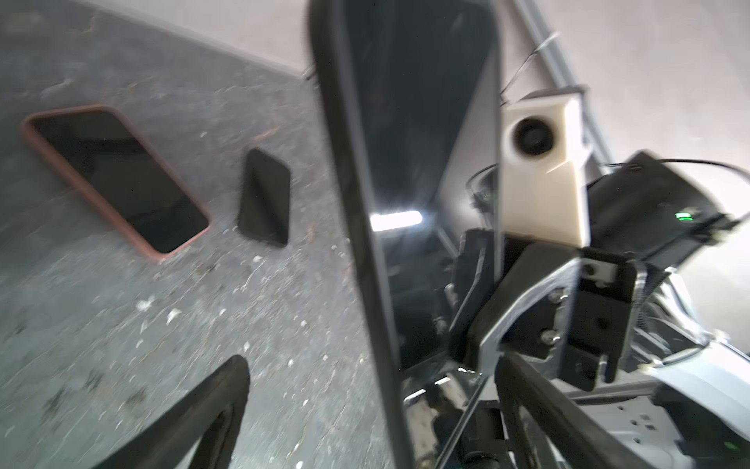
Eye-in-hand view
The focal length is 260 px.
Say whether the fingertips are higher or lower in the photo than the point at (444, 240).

In the photo, the fingertips appear lower than the point at (444, 240).

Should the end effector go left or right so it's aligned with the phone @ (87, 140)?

The phone @ (87, 140)? left.

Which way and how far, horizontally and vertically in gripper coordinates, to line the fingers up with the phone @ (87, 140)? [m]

Shift 0.274 meters to the left and 0.041 meters up.

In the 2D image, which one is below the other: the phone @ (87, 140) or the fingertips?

In the 2D image, the fingertips are below the phone @ (87, 140).

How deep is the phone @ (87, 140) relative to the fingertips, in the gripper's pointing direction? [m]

I'd say 0.194 meters.

